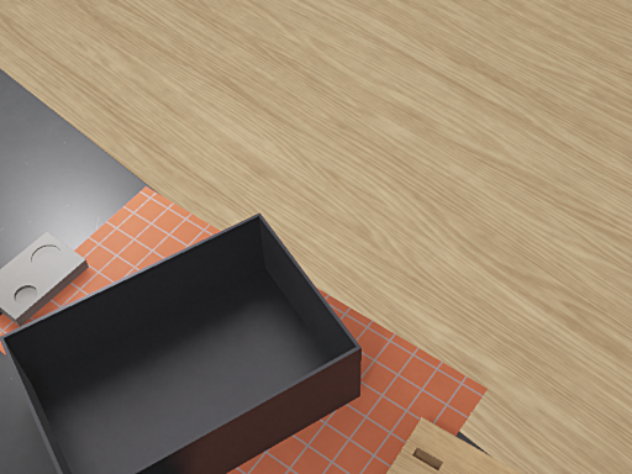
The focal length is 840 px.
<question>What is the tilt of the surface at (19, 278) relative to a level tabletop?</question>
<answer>about 0°</answer>
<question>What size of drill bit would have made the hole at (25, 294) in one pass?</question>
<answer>about 1.3 in</answer>
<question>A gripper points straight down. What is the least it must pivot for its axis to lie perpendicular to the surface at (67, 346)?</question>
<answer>about 90°</answer>
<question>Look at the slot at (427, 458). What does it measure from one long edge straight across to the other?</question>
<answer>about 0.5 in</answer>
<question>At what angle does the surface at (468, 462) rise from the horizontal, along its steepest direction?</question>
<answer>about 0°</answer>
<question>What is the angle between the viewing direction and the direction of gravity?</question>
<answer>about 38°</answer>
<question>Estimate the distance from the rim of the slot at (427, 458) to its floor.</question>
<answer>about 1.0 in</answer>
